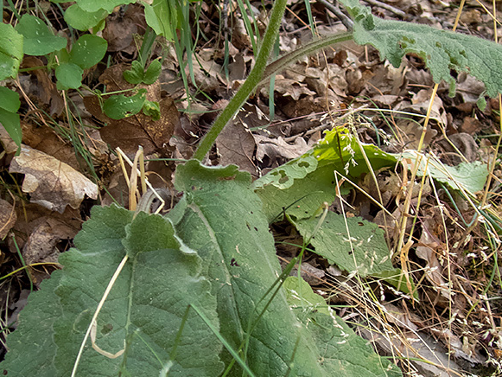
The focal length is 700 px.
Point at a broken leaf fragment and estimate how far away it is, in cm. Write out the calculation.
Pixel: (52, 180)
Opposite edges: (13, 159), (96, 199)
Apparent size = sqrt((96 - 13)^2 + (199 - 159)^2) = 92 px
Real size: about 6.1 cm
Depth = focal length * real size / apparent size = 700 * 6.1 / 92 = 46.4 cm
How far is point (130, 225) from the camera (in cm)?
38.3
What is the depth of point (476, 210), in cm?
56.1
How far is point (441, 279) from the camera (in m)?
0.534
